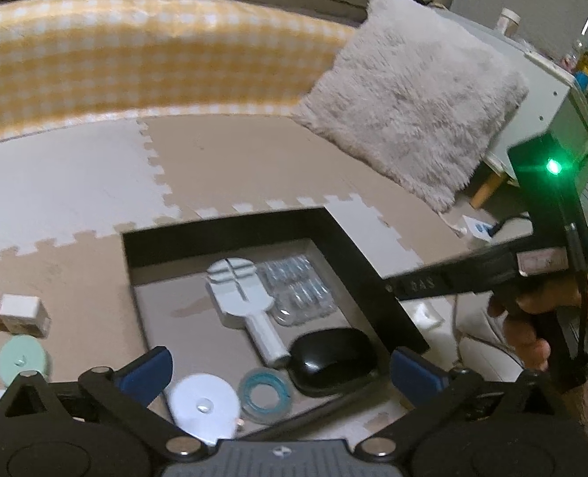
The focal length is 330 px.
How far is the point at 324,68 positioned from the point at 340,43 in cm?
6.7

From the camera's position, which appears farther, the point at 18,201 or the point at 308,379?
the point at 18,201

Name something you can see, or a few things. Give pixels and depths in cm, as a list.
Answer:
- black box (364, 260): 29.4 cm

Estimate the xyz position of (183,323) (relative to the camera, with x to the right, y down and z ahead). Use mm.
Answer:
(-95, 72, 266)

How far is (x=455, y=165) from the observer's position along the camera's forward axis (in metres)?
0.556

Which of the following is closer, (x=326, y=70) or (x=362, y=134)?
(x=362, y=134)

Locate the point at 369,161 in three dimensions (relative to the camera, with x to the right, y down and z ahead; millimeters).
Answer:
(142, -147, 604)

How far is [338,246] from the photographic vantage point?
322 millimetres

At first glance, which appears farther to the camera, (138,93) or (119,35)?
(138,93)

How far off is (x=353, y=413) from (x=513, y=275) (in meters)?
0.178

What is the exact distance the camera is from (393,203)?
0.535m

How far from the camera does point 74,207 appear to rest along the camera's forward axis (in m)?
0.329

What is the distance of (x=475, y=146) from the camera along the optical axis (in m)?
0.534

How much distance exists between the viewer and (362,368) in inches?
10.10

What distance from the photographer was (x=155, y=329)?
25.4cm

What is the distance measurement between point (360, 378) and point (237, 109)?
0.551 m

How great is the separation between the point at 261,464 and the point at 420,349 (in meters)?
0.228

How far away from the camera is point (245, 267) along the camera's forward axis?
1.011ft
